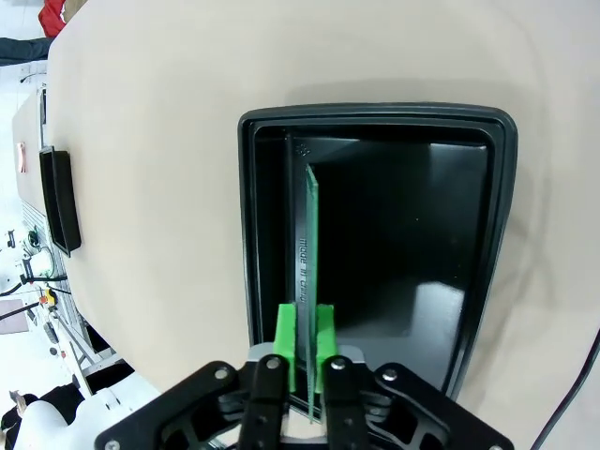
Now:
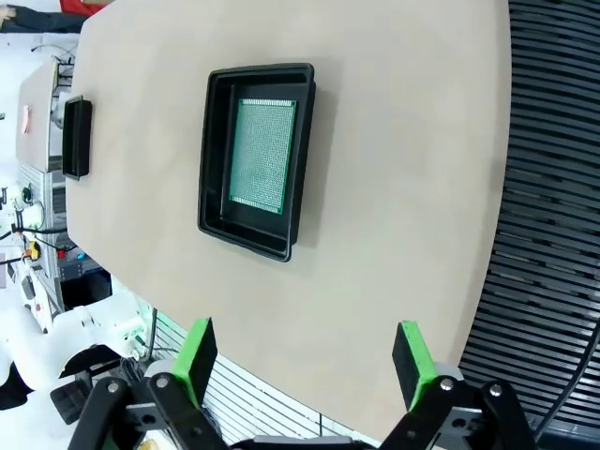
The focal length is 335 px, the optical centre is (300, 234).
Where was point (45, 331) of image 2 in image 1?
[73, 380]
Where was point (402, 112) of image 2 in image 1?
out of view
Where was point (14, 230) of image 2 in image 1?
[24, 281]
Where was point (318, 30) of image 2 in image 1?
[468, 22]
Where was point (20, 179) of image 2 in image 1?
[25, 219]
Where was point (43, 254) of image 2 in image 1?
[60, 301]
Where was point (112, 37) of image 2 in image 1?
[79, 61]
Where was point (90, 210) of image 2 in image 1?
[93, 289]
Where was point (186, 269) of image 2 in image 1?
hidden
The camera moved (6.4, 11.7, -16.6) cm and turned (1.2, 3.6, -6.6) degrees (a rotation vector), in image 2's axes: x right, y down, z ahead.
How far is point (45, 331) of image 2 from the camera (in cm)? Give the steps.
Same point in image 1: (73, 380)
Lens distortion: too large to triangulate
Depth ≈ 169.0 cm
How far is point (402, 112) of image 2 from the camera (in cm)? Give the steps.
Same point in image 1: out of view, so can't triangulate
Depth ≈ 26.8 cm
